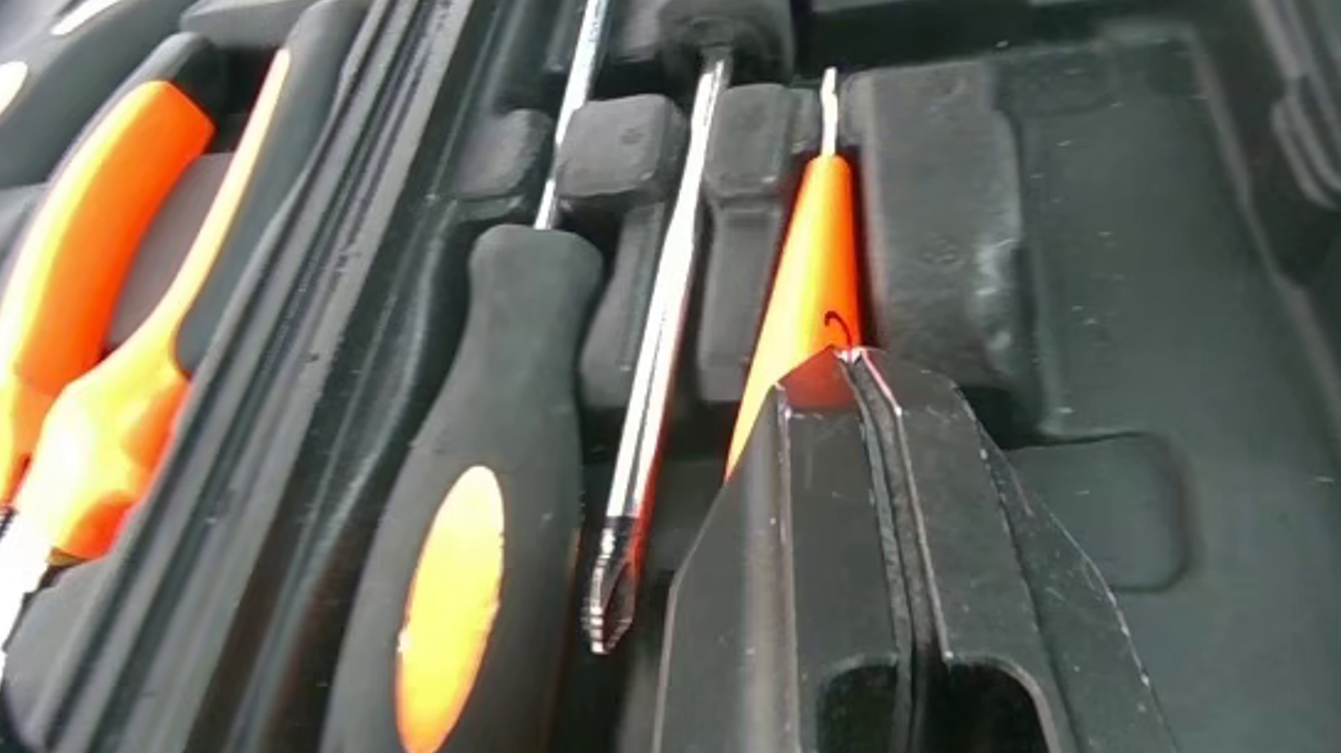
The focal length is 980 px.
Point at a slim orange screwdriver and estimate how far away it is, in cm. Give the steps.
Position in the image: (813, 270)
Edge pixels: (776, 273), (860, 294)
Apparent size = √((860 − 776)² + (294 − 273)²) = 87 px
Actual size ≈ 1.1 cm
Distance = focal length × actual size ÷ apparent size = 980 × 1.1 ÷ 87 = 12.4 cm
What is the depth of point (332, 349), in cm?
12.4
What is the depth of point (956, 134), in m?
0.129
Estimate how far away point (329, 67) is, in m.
0.163
